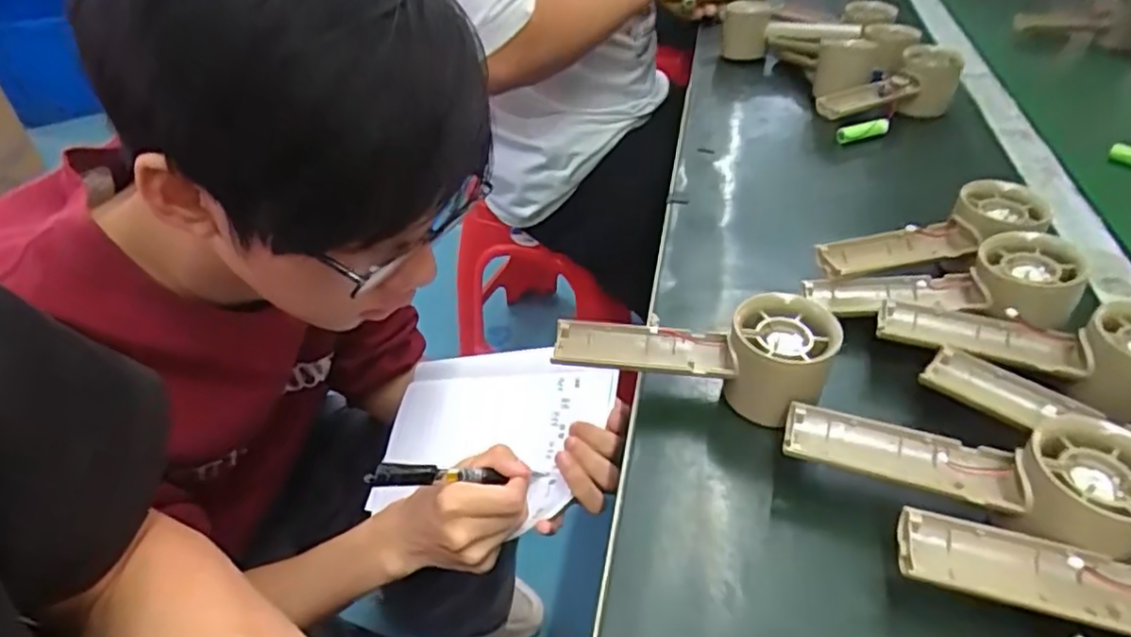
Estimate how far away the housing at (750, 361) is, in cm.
38.7
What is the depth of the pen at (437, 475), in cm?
47.6
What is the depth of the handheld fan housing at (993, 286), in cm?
41.7
